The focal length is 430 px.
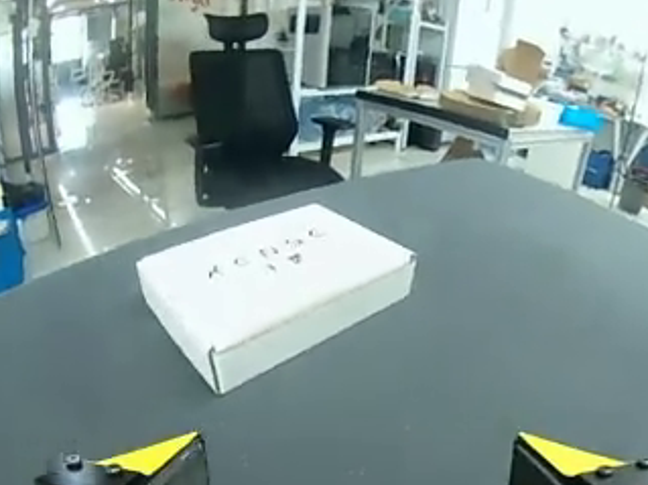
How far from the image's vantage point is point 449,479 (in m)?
0.217

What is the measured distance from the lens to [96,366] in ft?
0.956

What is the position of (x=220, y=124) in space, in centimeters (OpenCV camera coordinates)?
(-40.9, -47.0, 161.7)

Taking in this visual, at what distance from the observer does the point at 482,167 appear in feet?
2.629

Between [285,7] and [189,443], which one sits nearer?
[189,443]

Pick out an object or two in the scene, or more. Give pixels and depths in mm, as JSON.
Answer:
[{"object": "box", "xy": [275, 291], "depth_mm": 326}]

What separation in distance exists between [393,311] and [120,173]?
3234mm

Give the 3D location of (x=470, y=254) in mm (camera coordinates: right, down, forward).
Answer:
(166, 12, 470)

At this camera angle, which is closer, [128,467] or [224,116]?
[128,467]

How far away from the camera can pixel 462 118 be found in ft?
4.732

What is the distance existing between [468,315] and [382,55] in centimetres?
330.8

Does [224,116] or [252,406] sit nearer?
[252,406]

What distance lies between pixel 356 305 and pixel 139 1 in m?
3.667

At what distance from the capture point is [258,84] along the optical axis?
1722 mm

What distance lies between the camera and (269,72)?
5.757 feet

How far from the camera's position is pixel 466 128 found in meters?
1.427

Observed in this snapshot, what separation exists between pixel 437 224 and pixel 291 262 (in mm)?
248

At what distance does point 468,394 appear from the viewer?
28.0cm
